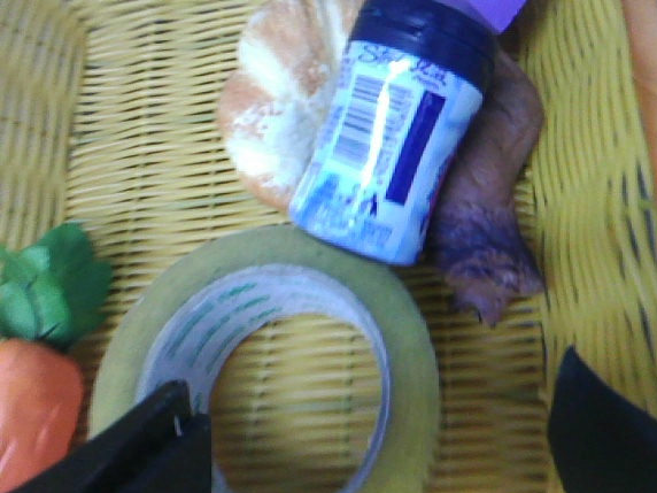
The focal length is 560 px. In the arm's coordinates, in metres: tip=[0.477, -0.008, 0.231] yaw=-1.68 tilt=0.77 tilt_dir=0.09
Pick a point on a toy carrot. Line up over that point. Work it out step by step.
Toy carrot: pixel (54, 286)
Going straight down, the gripper lands at: (413, 440)
Offset right in the image ≈ -0.138 m
Offset up in the image ≈ 0.061 m
Image right, in the arm's axes = (cos(yaw), sin(yaw)) = (cos(-1.68), sin(-1.68)) = (-0.109, -0.994)
Image up, in the arm's axes = (-sin(yaw), cos(yaw)) = (0.994, -0.109)
Move = offset right × image right + offset up × image up = -0.138 × (-0.109, -0.994) + 0.061 × (0.994, -0.109) = (0.076, 0.131) m
Target = tip + move = (0.477, -0.008) + (0.076, 0.131) = (0.553, 0.123) m
Distance to move = √(0.076² + 0.131²) = 0.151 m
Lined up before moving (within 0.02 m)? 0.151 ≥ 0.02, so no
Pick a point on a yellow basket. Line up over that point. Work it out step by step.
Yellow basket: pixel (110, 144)
Going straight down, the gripper lands at: (413, 440)
Offset right in the image ≈ -0.146 m
Offset up in the image ≈ 0.146 m
Image right, in the arm's axes = (cos(yaw), sin(yaw)) = (cos(-1.68), sin(-1.68)) = (-0.109, -0.994)
Image up, in the arm's axes = (-sin(yaw), cos(yaw)) = (0.994, -0.109)
Move = offset right × image right + offset up × image up = -0.146 × (-0.109, -0.994) + 0.146 × (0.994, -0.109) = (0.161, 0.129) m
Target = tip + move = (0.477, -0.008) + (0.161, 0.129) = (0.638, 0.121) m
Distance to move = √(0.161² + 0.129²) = 0.206 m
Lined up before moving (within 0.02 m)? 0.206 ≥ 0.02, so no
